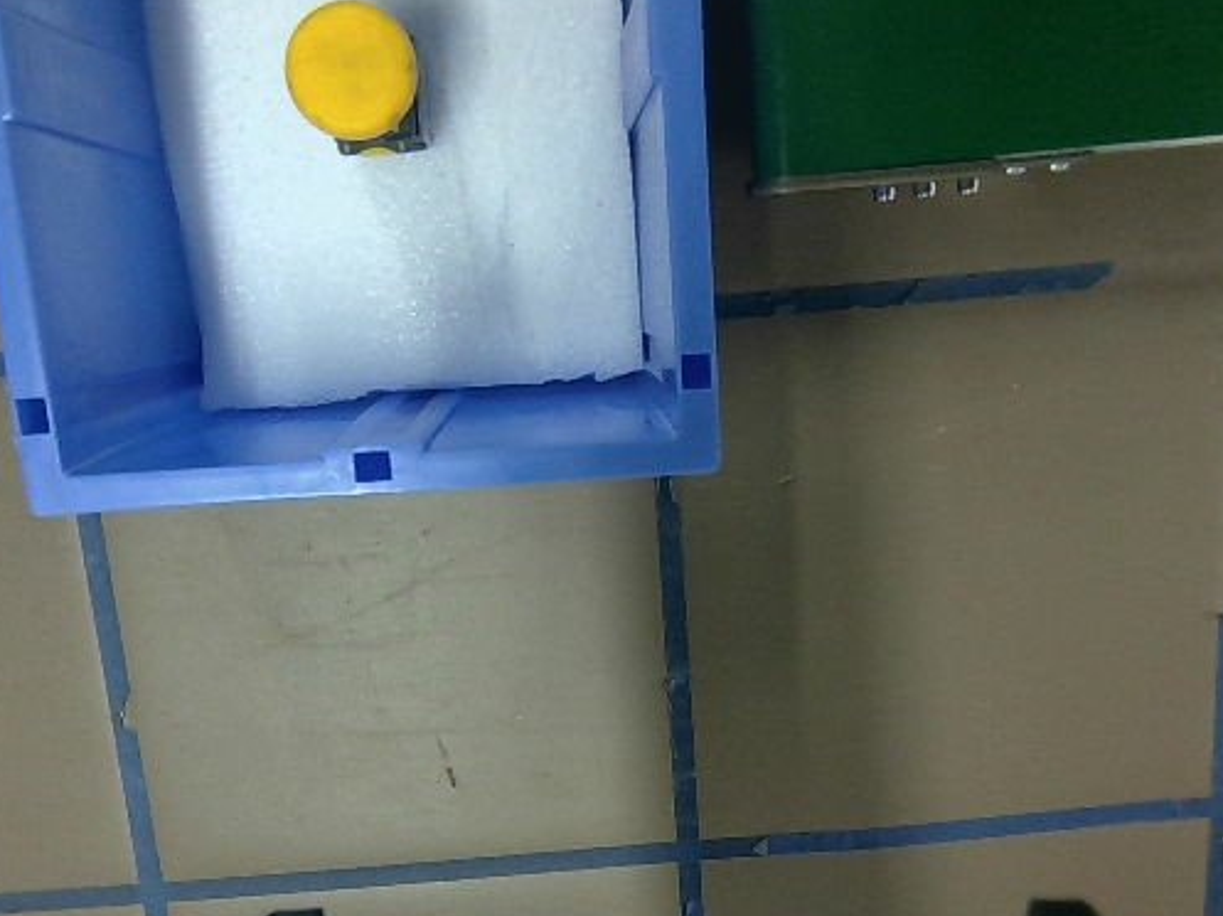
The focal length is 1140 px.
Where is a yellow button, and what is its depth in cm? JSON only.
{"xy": [350, 72], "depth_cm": 33.3}
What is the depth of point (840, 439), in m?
0.471
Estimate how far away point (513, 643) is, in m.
0.487
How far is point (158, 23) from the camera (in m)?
0.400
